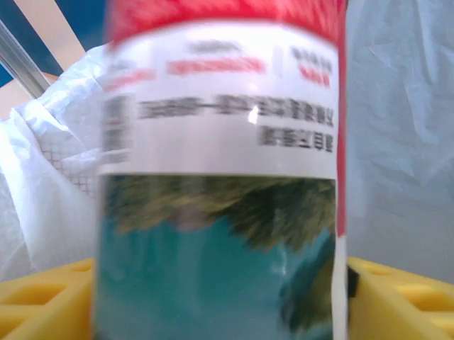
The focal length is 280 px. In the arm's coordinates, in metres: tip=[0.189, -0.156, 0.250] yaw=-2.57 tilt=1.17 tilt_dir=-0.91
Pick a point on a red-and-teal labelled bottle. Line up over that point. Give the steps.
Red-and-teal labelled bottle: at (220, 178)
Going straight down, the gripper lands at: (229, 269)
Error right in the picture ≈ 0.008 m (measured parallel to the ground, though from here the point appears left of the landing spot)
Error up in the picture ≈ 0.001 m
Picture right, in the arm's axes = (cos(yaw), sin(yaw)) = (cos(-2.57), sin(-2.57)) = (-0.841, -0.541)
Picture up, in the arm's axes = (-sin(yaw), cos(yaw)) = (0.541, -0.841)
Move = error right * picture right + error up * picture up = 0.008 * (-0.841, -0.541) + 0.001 * (0.541, -0.841) = (-0.006, -0.005) m
Goal = tip + move = (0.189, -0.156) + (-0.006, -0.005) = (0.183, -0.161) m
Length of the move = sqrt((-0.006)^2 + (-0.005)^2) = 0.008 m
Lined up before the move (within 0.02 m)? 0.008 < 0.02, so yes
